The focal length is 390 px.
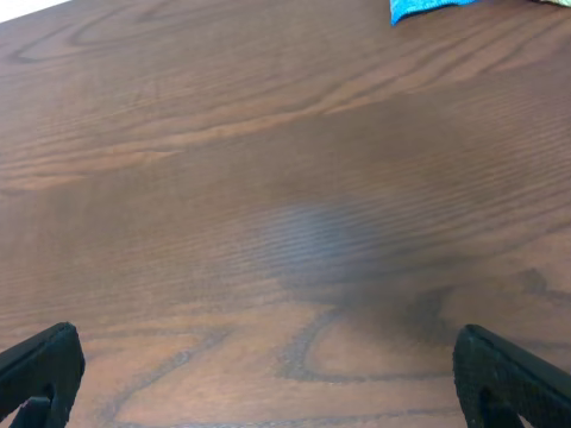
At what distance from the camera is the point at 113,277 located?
12.48 inches

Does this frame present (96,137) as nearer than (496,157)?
No

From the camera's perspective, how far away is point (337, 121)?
14.01 inches

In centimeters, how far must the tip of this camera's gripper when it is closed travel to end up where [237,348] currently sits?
19.2

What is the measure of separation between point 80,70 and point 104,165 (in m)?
0.17

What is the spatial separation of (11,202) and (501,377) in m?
0.44

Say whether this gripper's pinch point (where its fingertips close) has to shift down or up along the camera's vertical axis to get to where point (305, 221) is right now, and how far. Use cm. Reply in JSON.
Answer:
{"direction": "up", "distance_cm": 2.8}

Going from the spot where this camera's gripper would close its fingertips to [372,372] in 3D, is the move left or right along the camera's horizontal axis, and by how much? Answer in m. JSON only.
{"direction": "right", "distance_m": 0.063}

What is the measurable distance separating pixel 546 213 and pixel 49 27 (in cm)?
62.9

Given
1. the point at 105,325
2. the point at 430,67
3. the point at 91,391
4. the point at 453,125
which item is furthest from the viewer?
the point at 430,67

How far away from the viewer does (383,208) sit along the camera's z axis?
1.011 ft

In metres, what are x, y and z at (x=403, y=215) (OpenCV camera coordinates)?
(0.090, 0.001, 0.303)

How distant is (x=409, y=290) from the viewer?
0.28 metres

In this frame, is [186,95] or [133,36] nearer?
[186,95]

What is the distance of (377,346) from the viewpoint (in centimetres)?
26.2

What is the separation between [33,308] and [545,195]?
41.6cm

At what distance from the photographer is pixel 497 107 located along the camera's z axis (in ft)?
1.10

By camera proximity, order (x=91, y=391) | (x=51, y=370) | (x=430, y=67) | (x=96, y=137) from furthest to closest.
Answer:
(x=96, y=137) > (x=430, y=67) > (x=91, y=391) > (x=51, y=370)

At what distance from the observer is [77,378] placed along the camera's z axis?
0.09 metres

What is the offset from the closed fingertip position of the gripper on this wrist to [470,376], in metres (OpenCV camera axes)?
(0.048, 0.003, -0.004)

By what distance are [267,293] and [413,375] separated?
112mm

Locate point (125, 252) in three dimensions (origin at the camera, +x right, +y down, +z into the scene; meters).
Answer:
(-0.139, 0.034, 0.327)

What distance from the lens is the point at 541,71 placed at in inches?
13.56

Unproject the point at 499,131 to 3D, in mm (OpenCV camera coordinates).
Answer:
(174, -68, 324)

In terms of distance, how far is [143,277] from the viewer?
31.3cm

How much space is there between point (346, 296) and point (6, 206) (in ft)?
1.15
